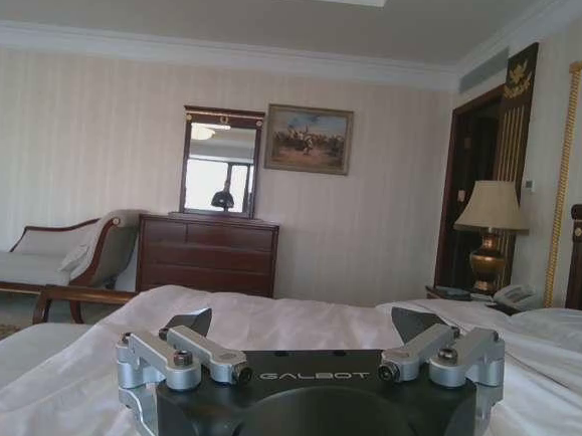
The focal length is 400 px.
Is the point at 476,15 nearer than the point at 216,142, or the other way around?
the point at 476,15

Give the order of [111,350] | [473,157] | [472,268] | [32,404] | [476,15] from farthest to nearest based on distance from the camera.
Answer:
[473,157]
[476,15]
[472,268]
[111,350]
[32,404]

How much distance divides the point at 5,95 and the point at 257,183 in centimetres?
241.2

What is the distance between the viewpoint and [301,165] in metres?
3.704

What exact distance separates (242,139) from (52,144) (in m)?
1.734

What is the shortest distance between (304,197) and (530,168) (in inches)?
72.01

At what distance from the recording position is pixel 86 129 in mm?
3571

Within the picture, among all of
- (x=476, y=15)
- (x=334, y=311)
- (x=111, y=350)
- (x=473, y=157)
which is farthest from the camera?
(x=473, y=157)

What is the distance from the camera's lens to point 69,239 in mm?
3458

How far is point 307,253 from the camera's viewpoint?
3.736 m

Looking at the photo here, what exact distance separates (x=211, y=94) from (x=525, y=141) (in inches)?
100.63

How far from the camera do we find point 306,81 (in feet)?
12.105

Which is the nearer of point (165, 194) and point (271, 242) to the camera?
point (271, 242)

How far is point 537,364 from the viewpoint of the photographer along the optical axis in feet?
3.322

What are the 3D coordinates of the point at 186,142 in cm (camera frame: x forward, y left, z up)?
(358.3, 94.8, 68.8)

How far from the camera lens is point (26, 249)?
3436 millimetres

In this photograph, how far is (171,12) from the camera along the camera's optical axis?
3.068 meters

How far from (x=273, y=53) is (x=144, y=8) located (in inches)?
45.27

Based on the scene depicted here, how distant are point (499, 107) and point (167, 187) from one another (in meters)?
2.886

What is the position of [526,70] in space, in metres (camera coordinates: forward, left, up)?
(2.657, -1.553, 0.973)

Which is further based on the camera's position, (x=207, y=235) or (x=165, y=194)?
(x=165, y=194)

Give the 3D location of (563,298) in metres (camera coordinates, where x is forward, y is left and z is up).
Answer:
(2.145, -1.464, -0.436)

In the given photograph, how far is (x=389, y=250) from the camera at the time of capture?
3.777m
